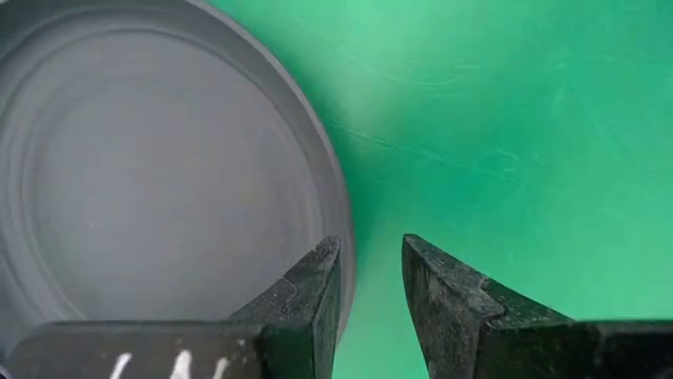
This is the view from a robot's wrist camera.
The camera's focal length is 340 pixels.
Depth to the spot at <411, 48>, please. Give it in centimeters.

12.4cm.

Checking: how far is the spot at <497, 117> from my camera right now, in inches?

4.9in.

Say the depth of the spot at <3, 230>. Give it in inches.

6.4in.

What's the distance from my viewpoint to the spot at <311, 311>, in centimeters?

6.0cm.

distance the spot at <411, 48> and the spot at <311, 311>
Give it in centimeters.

10.3cm.

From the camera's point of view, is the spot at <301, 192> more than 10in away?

No.

